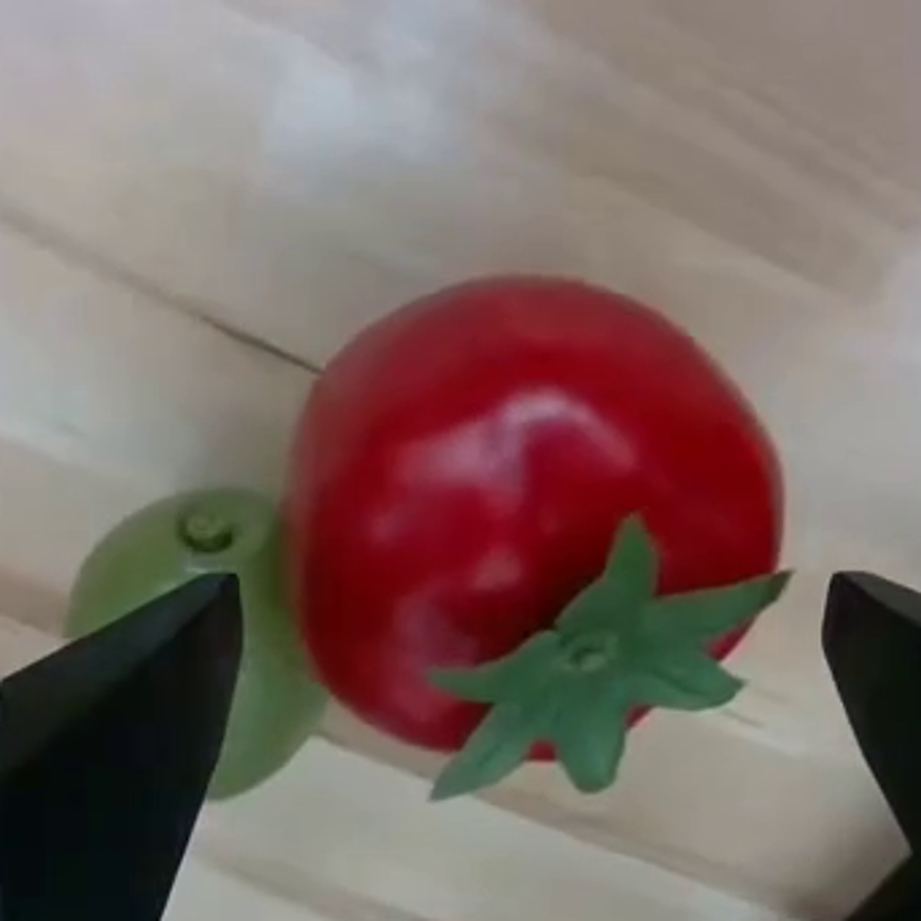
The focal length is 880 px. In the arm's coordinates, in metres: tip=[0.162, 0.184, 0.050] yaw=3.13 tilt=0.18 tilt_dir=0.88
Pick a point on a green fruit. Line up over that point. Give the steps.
Green fruit: pixel (270, 674)
Spot straight below the gripper: (559, 621)
Gap right in the picture ≈ -0.046 m
Gap up in the picture ≈ -0.029 m
Picture right, in the arm's axes = (cos(yaw), sin(yaw)) = (cos(3.13), sin(3.13)) = (-1.000, 0.012)
Picture up, in the arm's axes = (-sin(yaw), cos(yaw)) = (-0.012, -1.000)
Move = gap right * picture right + gap up * picture up = -0.046 * (-1.000, 0.012) + (-0.029) * (-0.012, -1.000) = (0.046, 0.028) m
New position = tip + move = (0.162, 0.184) + (0.046, 0.028) = (0.208, 0.212) m
Length of the move = sqrt(0.046^2 + 0.028^2) = 0.054 m
Already lined up (within 0.02 m)? 0.054 >= 0.02, so no
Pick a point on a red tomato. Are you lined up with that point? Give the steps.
Red tomato: pixel (531, 542)
Spot straight below the gripper: (559, 621)
Gap right in the picture ≈ -0.003 m
Gap up in the picture ≈ 0.013 m
Picture right, in the arm's axes = (cos(yaw), sin(yaw)) = (cos(3.13), sin(3.13)) = (-1.000, 0.012)
Picture up, in the arm's axes = (-sin(yaw), cos(yaw)) = (-0.012, -1.000)
Move = gap right * picture right + gap up * picture up = -0.003 * (-1.000, 0.012) + 0.013 * (-0.012, -1.000) = (0.003, -0.013) m
New position = tip + move = (0.162, 0.184) + (0.003, -0.013) = (0.165, 0.171) m
Length of the move = sqrt(0.003^2 + (-0.013)^2) = 0.013 m
Lined up (within 0.02 m)? 0.013 < 0.02, so yes
